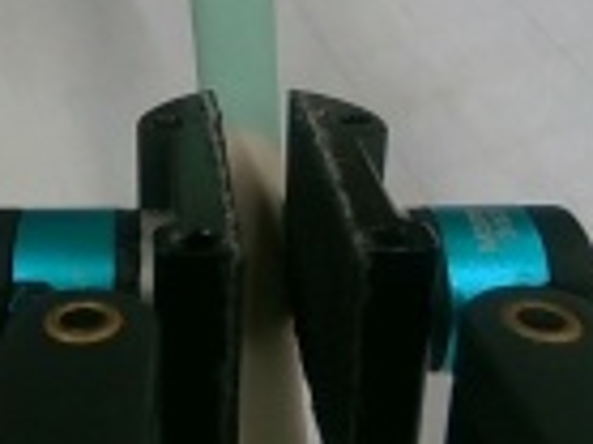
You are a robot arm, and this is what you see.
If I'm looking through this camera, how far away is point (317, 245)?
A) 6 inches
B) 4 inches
B
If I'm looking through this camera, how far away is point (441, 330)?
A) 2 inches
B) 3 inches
B
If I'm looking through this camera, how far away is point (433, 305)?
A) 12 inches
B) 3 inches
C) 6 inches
B
